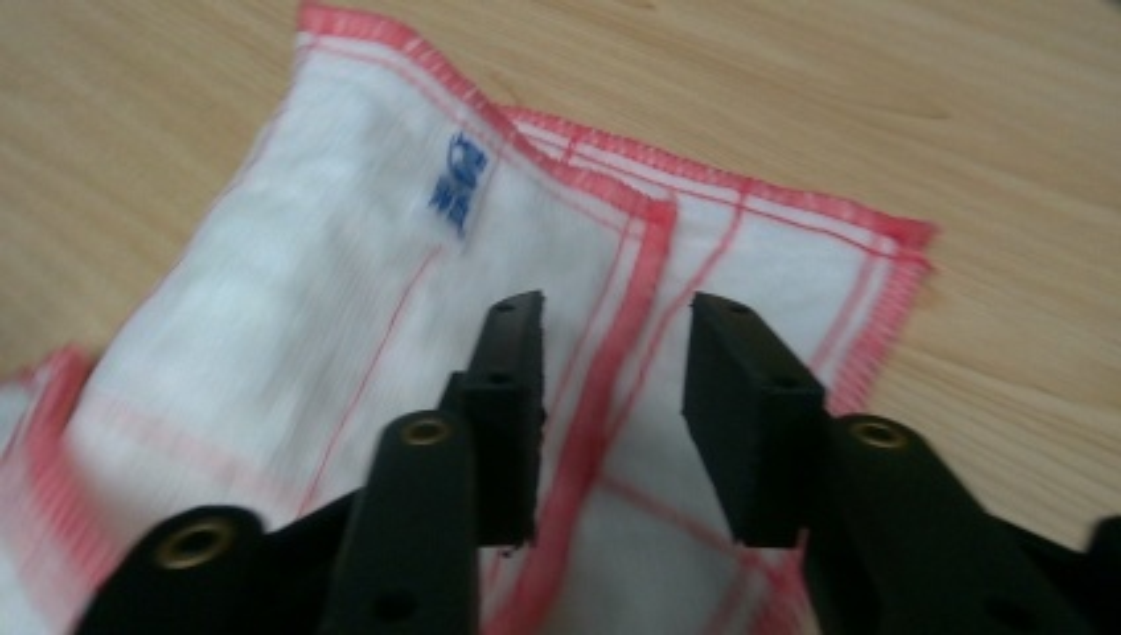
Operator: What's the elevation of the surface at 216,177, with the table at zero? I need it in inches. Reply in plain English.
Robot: The surface at 216,177 is 0.0 in above the table.
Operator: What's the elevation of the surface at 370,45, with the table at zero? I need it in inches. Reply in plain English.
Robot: Relative to the table, the height of the surface at 370,45 is 0.6 in.
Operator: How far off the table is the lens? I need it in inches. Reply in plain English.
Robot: The lens's height over the table is 4.8 in.
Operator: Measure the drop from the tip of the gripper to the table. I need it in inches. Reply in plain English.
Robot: The fingertips are 0.8 in off the table.
